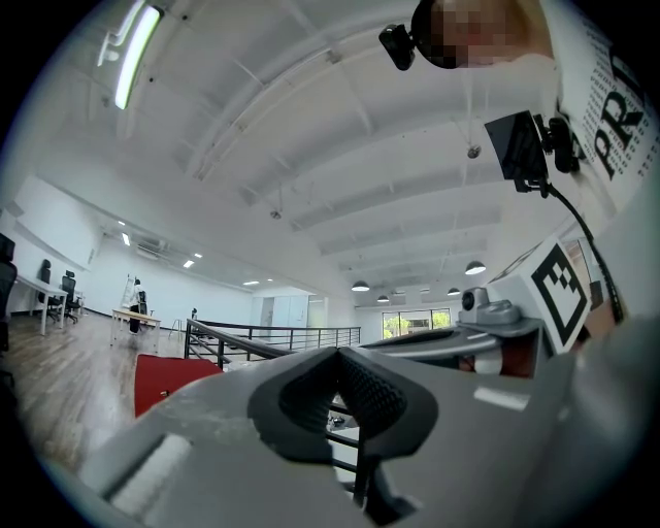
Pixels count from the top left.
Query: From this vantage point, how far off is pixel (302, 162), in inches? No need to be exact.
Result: Around 86 inches
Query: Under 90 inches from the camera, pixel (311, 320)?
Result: No
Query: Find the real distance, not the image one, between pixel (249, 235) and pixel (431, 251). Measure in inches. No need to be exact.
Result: Around 207 inches
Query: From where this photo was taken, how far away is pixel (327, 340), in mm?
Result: Around 5335 millimeters
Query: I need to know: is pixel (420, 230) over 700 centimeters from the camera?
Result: No
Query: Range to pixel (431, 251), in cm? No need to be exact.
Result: Around 460 centimeters
